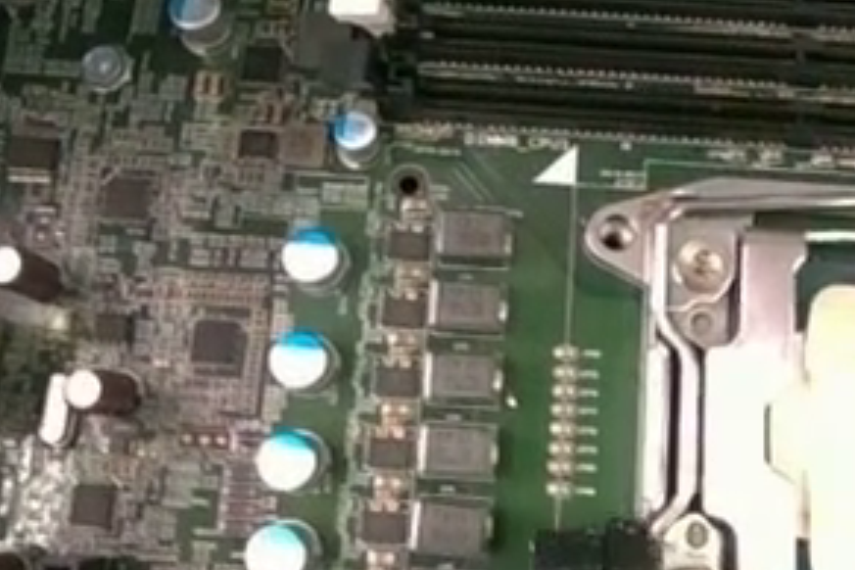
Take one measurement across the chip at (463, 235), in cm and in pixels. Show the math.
Physical span ≈ 1.1 cm
Edge pixels: (436, 235), (512, 235)
Span in pixels = 512 − 436 = 76 px
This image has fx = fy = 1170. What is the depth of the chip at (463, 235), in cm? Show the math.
Depth = focal length × physical span / span in pixels = 1170 × 1.1 / 76 = 16.9 cm
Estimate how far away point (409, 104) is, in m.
0.176
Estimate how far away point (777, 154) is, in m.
0.181
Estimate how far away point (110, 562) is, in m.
0.163
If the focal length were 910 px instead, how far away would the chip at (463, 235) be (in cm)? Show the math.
Depth = focal length × physical span / span in pixels = 910 × 1.1 / 76 = 13.2 cm
